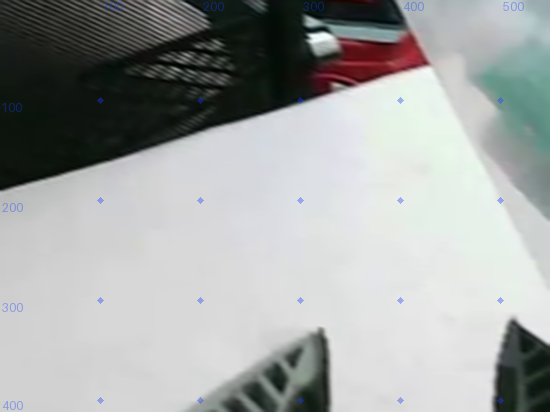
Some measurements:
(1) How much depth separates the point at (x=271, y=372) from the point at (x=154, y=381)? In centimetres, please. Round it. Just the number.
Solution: 26
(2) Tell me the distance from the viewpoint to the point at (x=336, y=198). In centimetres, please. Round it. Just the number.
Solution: 48
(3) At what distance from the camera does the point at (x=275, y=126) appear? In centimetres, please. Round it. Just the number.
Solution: 56
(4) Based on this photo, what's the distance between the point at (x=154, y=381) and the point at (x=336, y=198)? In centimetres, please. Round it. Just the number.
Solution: 16
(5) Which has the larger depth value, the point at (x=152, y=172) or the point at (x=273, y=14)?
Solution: point at (x=273, y=14)
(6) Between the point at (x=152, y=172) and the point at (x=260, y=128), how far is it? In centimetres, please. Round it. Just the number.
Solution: 8
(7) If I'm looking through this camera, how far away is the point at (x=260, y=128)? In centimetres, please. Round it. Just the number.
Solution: 57
